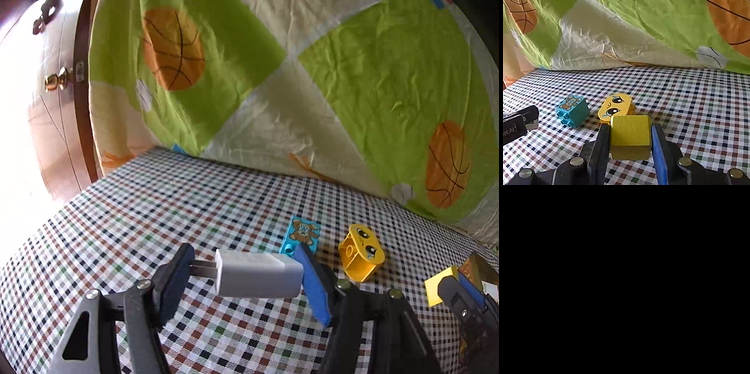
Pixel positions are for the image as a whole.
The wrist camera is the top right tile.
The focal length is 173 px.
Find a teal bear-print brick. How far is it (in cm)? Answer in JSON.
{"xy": [572, 111], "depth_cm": 23.8}
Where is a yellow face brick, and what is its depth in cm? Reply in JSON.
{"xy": [616, 105], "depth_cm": 22.6}
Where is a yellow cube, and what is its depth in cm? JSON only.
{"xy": [630, 140], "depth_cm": 10.9}
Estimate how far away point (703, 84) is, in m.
0.28
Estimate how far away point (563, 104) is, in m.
0.25
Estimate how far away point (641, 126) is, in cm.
11.5
